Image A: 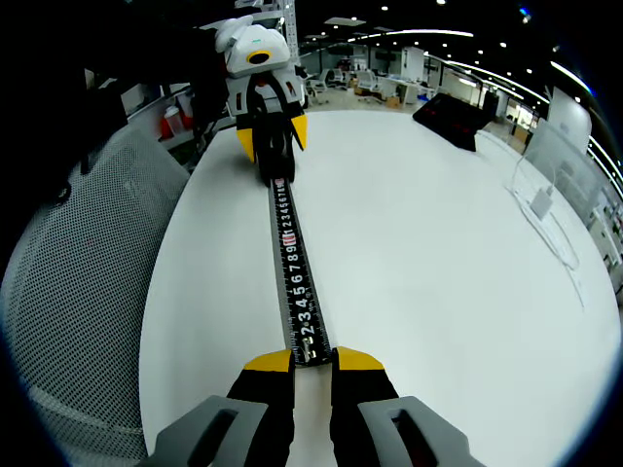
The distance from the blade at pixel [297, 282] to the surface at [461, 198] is 25.2 centimeters.
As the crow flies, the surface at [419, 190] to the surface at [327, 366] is 23.3 centimeters.
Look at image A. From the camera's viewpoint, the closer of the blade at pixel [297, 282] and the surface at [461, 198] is the blade at pixel [297, 282].
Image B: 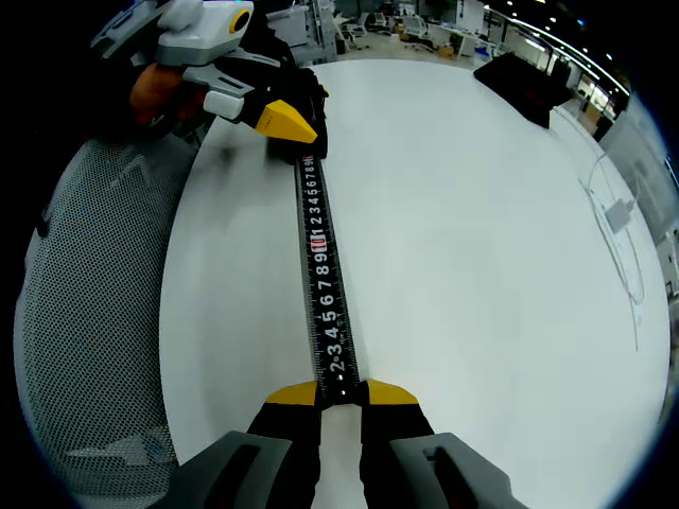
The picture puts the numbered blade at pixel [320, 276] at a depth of 13.1 centimeters.
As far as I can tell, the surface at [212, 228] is 18.1 centimeters from the camera.
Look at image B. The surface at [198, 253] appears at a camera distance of 17.2 centimeters.
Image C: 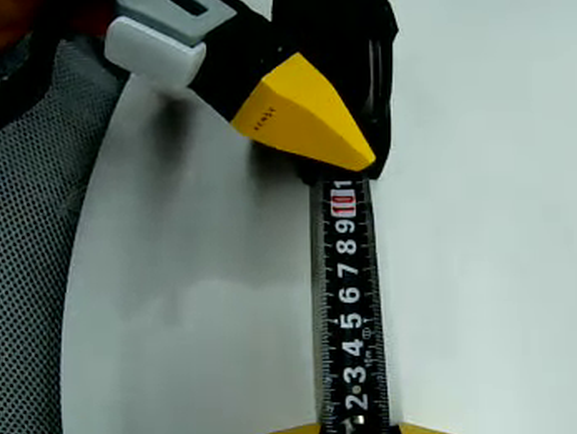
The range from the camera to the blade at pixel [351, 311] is 11.9 centimeters.
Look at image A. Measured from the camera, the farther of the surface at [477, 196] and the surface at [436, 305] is the surface at [477, 196].
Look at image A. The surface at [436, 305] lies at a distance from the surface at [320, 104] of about 359.2 centimeters.
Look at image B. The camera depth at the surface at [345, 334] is 11.7 centimeters.
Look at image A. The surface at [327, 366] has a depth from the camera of 12.0 centimeters.
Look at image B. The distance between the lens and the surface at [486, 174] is 18.4 centimeters.
